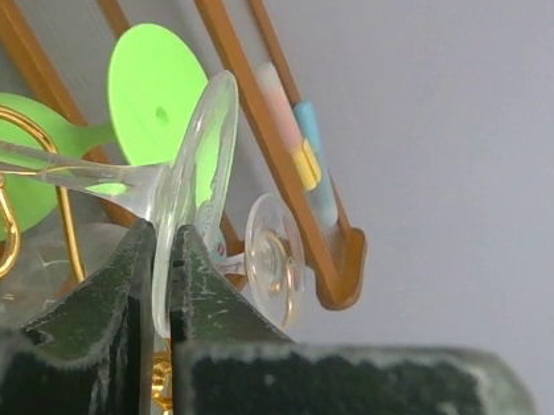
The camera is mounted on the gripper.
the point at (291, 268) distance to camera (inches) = 12
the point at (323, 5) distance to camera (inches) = 23
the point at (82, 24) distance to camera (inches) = 19
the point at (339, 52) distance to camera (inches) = 24
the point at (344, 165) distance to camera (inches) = 28
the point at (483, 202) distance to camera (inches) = 27
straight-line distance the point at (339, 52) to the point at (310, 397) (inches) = 24
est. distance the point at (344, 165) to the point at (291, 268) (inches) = 16
